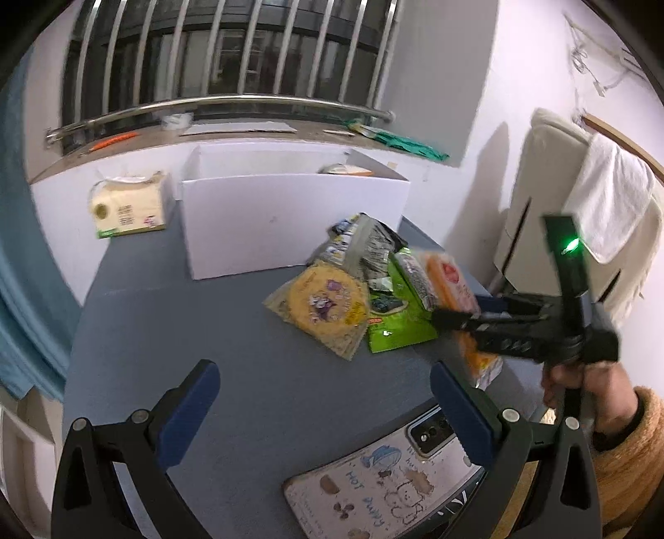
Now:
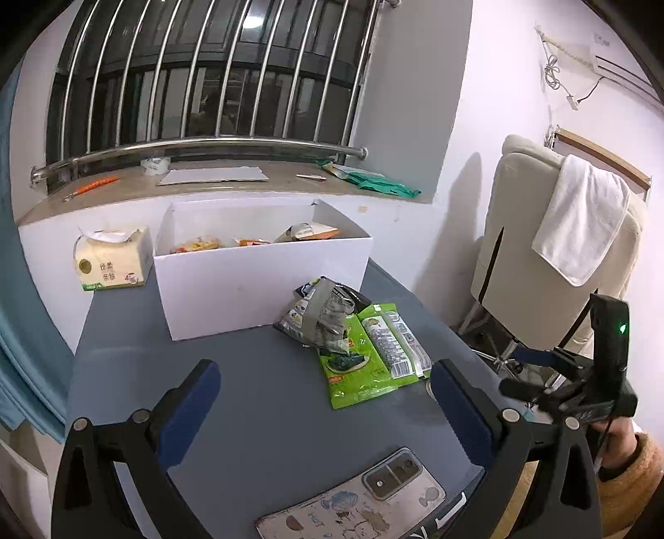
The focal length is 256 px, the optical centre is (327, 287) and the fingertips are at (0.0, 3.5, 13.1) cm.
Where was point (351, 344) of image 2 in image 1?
[392, 285]
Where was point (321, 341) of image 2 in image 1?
[363, 279]
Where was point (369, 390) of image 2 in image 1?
[410, 335]
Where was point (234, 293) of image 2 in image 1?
[266, 225]
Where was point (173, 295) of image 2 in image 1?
[201, 224]
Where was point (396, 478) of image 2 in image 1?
[441, 432]
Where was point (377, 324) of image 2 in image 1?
[416, 269]
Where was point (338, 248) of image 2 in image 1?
[375, 188]
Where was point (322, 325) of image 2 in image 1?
[366, 261]
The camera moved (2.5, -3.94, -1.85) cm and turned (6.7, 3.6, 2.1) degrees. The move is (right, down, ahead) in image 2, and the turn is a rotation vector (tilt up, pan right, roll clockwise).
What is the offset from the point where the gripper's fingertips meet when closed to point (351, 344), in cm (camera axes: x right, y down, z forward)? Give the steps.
In image 1: (392, 285)
Lens distortion: small
With the camera's turn undone = (392, 285) rotated by (-6.7, -3.6, -2.1) degrees = (376, 313)
Shift in y = 313 - 344 = -31 px
Pixels from centre = 313 - 287 = 26 px
Depth = (focal length * move down - pixels from centre * move ahead) / shift = (256 * (-3.94) - 26 * (-1.85)) / (-31) = (-1008.64 - (-48.1)) / (-31) = -960.54 / (-31) = 31.0 cm
Right of the camera ≈ 3.0 cm
Down from the camera ≈ 7.1 cm
From the fingertips = (right, down, depth) - fingertips = (3.0, 7.1, 31.0) - (0.0, 3.5, 13.1) = (3.0, 3.6, 17.9) cm
Would closing now pinch that exact spot? no
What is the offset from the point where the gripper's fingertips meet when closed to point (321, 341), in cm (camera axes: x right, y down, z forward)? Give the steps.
In image 1: (363, 279)
Lens distortion: small
With the camera's turn undone = (363, 279) rotated by (-6.7, -3.6, -2.1) degrees = (347, 308)
Shift in y = 308 - 341 = -33 px
Pixels from centre = 308 - 287 = 21 px
Depth = (focal length * move down - pixels from centre * move ahead) / shift = (256 * (-3.94) - 21 * (-1.85)) / (-33) = (-1008.64 - (-38.85)) / (-33) = -969.79 / (-33) = 29.4 cm
Right of the camera = (x - centre x) * depth / focal length = (321 - 327) * 29.4 / 256 = -0.7 cm
Down from the camera = (y - centre y) * depth / focal length = (341 - 287) * 29.4 / 256 = 6.2 cm
From the fingertips = (right, down, depth) - fingertips = (-0.7, 6.2, 29.4) - (0.0, 3.5, 13.1) = (-0.7, 2.7, 16.3) cm
Would closing now pinch that exact spot? no
